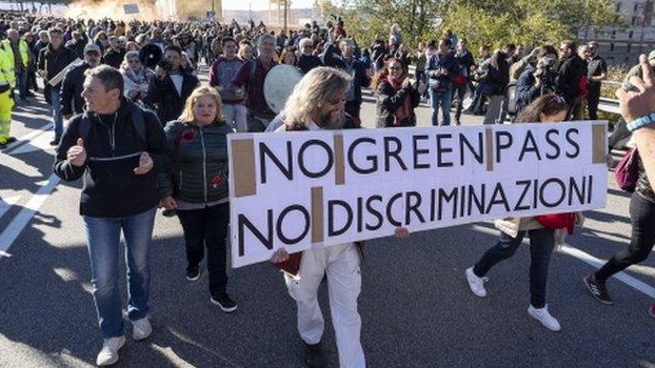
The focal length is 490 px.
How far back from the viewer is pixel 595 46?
28.9 feet

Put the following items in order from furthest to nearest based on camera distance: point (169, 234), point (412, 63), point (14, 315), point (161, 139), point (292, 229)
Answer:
1. point (412, 63)
2. point (169, 234)
3. point (14, 315)
4. point (161, 139)
5. point (292, 229)

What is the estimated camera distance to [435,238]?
17.2 ft

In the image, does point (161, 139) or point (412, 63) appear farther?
point (412, 63)

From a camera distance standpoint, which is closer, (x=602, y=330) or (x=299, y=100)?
(x=299, y=100)

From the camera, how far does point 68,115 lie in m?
6.95

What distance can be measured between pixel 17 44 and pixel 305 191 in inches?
477

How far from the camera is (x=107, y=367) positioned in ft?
11.0

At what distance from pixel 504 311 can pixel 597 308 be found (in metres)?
0.80

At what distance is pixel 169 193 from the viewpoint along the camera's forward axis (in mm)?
3652

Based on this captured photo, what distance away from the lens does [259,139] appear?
8.68ft

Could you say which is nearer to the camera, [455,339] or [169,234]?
[455,339]

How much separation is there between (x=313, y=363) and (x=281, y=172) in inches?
52.7

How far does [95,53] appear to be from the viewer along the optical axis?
7507mm

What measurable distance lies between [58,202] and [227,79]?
2717mm

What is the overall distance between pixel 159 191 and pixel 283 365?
1.44 meters

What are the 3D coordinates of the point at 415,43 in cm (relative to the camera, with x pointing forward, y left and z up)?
(2682, -504, 805)

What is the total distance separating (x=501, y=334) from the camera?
11.7ft

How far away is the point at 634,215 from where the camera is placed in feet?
11.5

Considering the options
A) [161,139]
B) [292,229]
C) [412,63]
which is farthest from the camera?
[412,63]

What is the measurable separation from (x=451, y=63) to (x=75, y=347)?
800 centimetres

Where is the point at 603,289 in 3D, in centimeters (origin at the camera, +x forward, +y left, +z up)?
(396, -235, -90)

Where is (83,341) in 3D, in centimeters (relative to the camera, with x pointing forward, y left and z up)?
(362, 164, -106)
